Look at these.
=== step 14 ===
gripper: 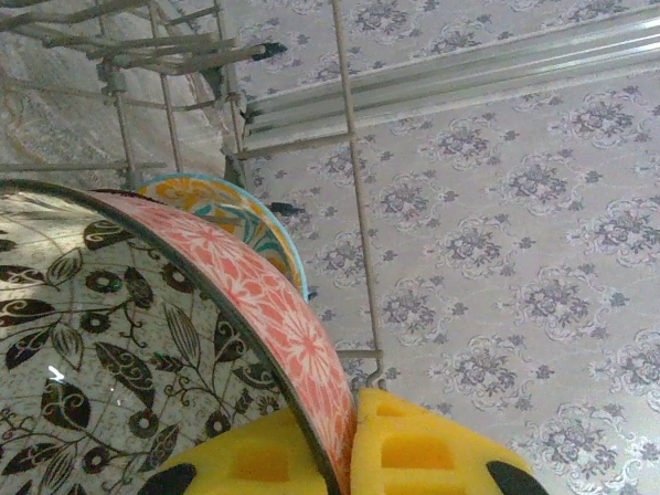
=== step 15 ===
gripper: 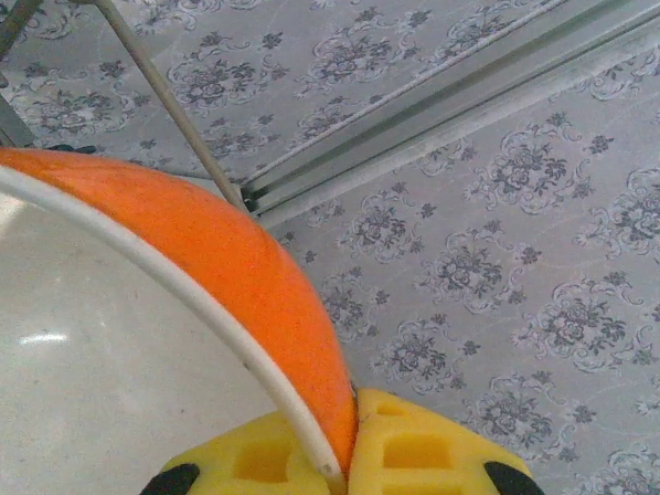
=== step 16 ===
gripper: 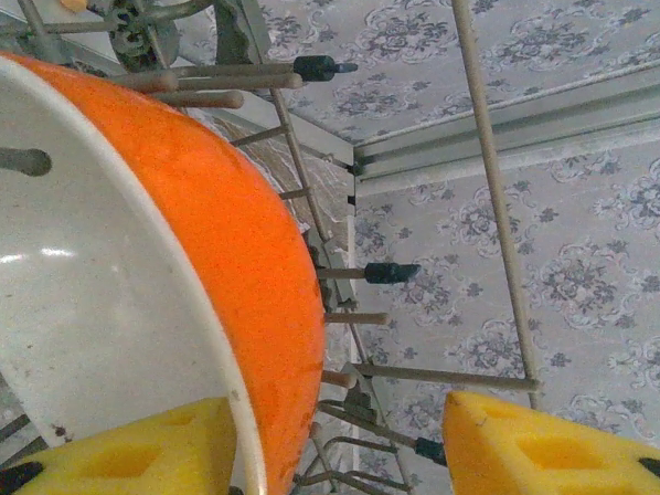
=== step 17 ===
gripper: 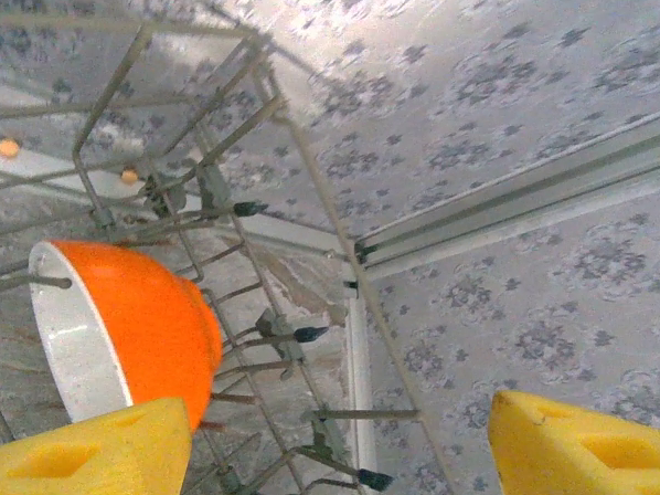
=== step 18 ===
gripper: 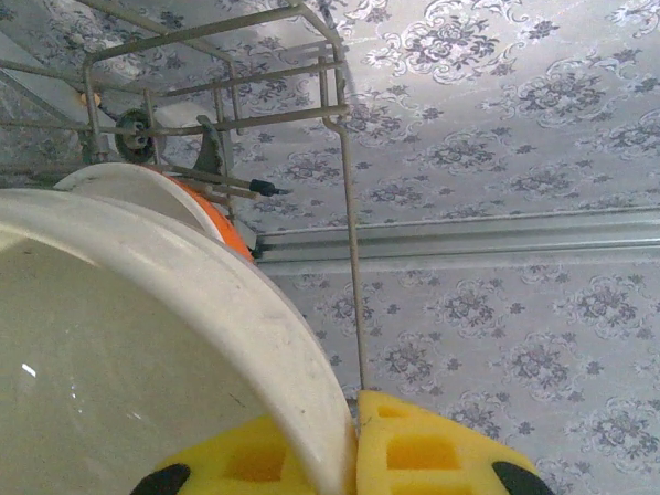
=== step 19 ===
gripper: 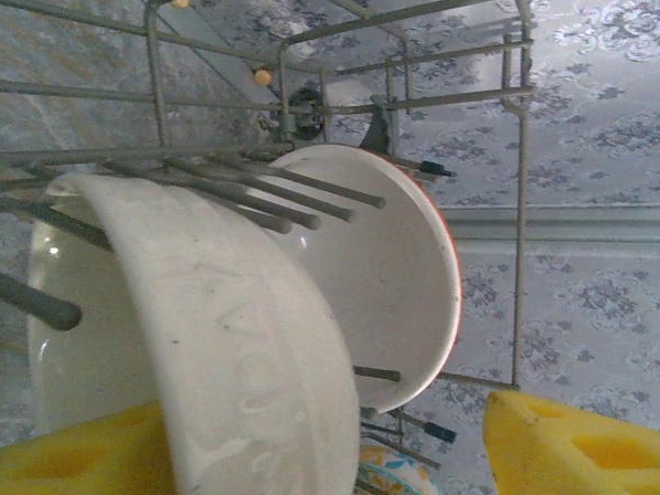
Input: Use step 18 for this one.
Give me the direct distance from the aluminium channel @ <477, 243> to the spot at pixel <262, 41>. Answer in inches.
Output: Around 12.0 inches.
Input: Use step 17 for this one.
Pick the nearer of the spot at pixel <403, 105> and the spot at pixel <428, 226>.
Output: The spot at pixel <403, 105> sits closer.
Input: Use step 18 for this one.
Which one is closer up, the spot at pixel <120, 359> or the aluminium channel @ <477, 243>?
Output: The spot at pixel <120, 359> is closest.
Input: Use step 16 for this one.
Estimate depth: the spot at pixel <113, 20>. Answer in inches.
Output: I'd say 6.9 inches.
